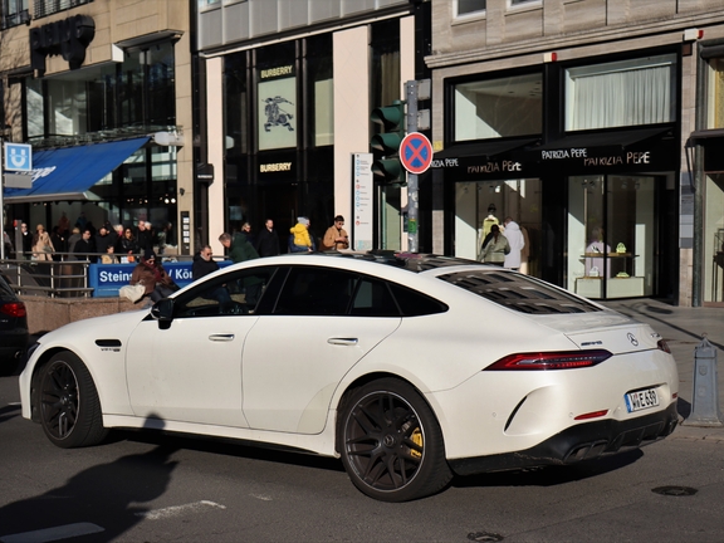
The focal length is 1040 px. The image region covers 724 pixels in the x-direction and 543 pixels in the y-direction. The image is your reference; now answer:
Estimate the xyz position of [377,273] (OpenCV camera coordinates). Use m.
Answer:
(0.10, 0.01, 6.77)

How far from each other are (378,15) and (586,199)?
710 cm

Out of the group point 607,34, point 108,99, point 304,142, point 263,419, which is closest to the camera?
point 263,419

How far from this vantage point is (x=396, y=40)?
24763mm

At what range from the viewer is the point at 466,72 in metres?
23.4

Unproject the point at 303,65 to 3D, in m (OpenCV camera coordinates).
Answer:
(-1.54, -5.40, 27.20)

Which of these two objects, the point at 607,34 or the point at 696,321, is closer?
the point at 696,321

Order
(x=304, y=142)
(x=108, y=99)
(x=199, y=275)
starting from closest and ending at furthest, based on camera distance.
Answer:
1. (x=199, y=275)
2. (x=304, y=142)
3. (x=108, y=99)

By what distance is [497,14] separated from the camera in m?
22.6

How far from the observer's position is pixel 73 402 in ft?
26.4

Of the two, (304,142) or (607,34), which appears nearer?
(607,34)

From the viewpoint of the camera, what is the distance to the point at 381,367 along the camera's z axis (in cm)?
631

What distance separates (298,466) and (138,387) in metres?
1.32

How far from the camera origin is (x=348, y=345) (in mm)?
6507

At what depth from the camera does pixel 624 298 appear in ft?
70.7

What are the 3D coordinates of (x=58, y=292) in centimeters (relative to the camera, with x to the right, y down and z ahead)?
(-552, 38, 1877)

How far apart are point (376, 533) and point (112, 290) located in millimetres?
14163

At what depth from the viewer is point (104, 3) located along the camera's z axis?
109 feet

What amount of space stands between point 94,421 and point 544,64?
1608 centimetres

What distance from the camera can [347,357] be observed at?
650 centimetres

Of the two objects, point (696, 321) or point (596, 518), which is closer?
point (596, 518)

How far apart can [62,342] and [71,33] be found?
28210mm

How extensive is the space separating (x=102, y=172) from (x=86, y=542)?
26404mm
